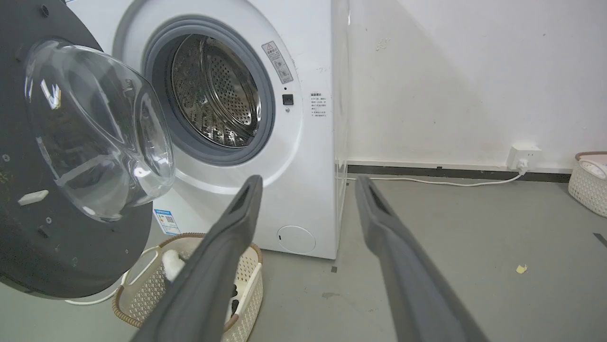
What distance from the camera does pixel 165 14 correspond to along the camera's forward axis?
0.47 m

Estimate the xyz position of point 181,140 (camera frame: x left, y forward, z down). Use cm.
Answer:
(32.2, 61.9, -7.6)

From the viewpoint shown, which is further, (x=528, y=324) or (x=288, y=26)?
(x=528, y=324)

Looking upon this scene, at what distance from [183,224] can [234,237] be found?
0.79m

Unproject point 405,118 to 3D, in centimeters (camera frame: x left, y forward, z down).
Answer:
(-42.4, 95.4, -20.4)

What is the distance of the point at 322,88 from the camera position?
17.43 inches

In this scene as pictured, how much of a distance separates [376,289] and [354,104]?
69.4cm

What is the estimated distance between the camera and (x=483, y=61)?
793 millimetres

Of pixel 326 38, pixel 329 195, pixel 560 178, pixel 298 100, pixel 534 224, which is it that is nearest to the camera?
pixel 326 38

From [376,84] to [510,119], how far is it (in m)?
0.52

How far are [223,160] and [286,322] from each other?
1.418 feet

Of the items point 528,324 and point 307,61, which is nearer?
point 307,61

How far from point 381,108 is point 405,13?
1.100 ft

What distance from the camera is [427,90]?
0.88m

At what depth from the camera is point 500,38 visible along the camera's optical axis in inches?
29.52

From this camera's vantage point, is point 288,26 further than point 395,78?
No

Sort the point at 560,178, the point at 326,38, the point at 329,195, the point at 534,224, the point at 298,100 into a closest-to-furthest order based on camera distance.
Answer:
the point at 326,38
the point at 298,100
the point at 329,195
the point at 534,224
the point at 560,178

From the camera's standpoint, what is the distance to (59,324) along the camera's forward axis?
1.908 feet

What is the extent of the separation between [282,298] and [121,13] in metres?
0.76

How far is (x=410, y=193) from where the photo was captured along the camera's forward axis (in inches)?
37.97

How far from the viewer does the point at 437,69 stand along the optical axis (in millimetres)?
842

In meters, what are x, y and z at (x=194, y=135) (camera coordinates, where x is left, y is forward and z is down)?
(0.304, 0.655, -0.093)

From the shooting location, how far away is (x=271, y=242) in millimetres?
698
